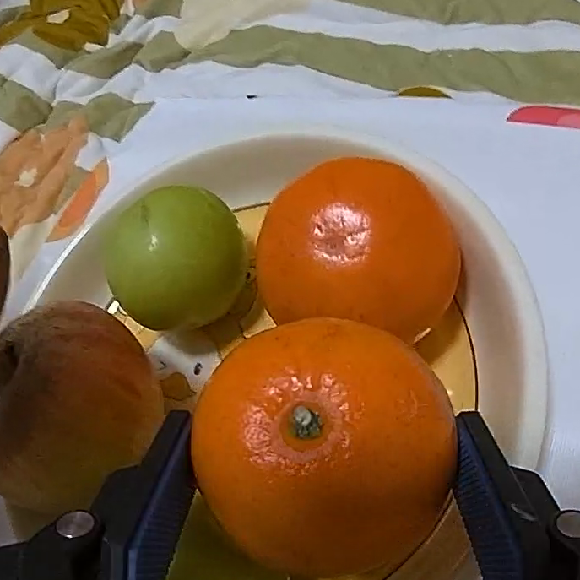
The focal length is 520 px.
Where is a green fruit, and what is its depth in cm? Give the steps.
Position in the image: (175, 256)
Endpoints: (167, 186), (183, 327)
Apparent size = sqrt((183 - 167)^2 + (327 - 186)^2) = 142 px
Real size ≈ 4.9 cm
Distance from the camera = focal length * real size / apparent size = 520 * 4.9 / 142 = 17.9 cm
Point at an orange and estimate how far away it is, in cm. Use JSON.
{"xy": [325, 453], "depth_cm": 9.3}
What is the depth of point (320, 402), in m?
0.097
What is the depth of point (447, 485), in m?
0.101
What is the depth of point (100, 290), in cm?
21.5
